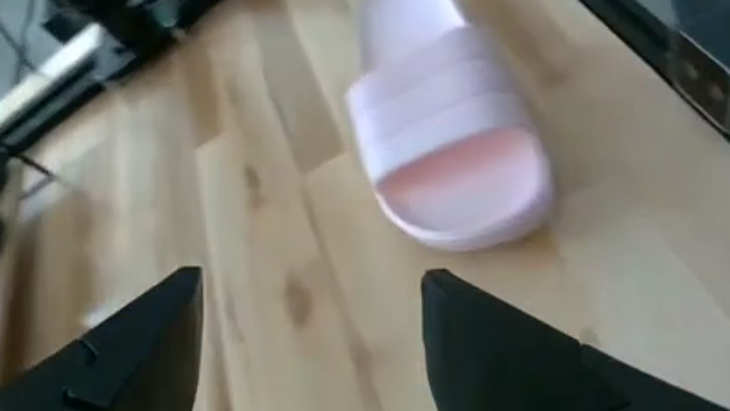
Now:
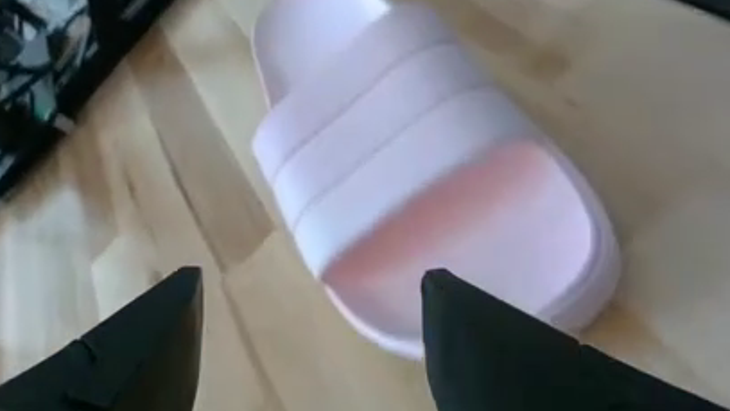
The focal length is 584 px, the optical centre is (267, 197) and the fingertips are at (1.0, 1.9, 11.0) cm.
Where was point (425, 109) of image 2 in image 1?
[464, 97]
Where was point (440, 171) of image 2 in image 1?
[465, 136]
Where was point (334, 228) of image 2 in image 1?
[389, 159]
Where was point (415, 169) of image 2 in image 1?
[451, 131]
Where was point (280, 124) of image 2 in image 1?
[368, 86]
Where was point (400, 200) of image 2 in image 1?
[438, 147]
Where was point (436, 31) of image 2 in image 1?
[485, 48]
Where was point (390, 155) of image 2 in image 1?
[436, 120]
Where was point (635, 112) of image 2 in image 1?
[594, 123]
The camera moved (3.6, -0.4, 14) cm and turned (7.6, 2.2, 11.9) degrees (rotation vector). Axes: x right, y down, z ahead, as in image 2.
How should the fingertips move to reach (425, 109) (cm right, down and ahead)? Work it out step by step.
Match in image 1: (464, 97)
Lens distortion: small, but the shift is too small to rely on once the turn is undone
Depth ~ 21.2 cm
Right of the camera = (x - centre x) * depth / focal length = (425 - 267) * 21.2 / 584 = 5.7 cm
Down from the camera = (y - centre y) * depth / focal length = (109 - 197) * 21.2 / 584 = -3.2 cm
Offset = (right, down, depth) - fingertips = (5.7, -3.2, 21.2) - (1.0, 1.9, 11.0) = (4.7, -5.1, 10.2) cm
Between the fingers? no
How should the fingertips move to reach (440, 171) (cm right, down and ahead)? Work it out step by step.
Match in image 1: (465, 136)
Lens distortion: small, but the shift is too small to rely on once the turn is undone
Depth ~ 20.1 cm
Right of the camera = (x - centre x) * depth / focal length = (440 - 267) * 20.1 / 584 = 6.0 cm
Down from the camera = (y - centre y) * depth / focal length = (171 - 197) * 20.1 / 584 = -0.9 cm
Offset = (right, down, depth) - fingertips = (6.0, -0.9, 20.1) - (1.0, 1.9, 11.0) = (5.0, -2.8, 9.1) cm
Between the fingers? no
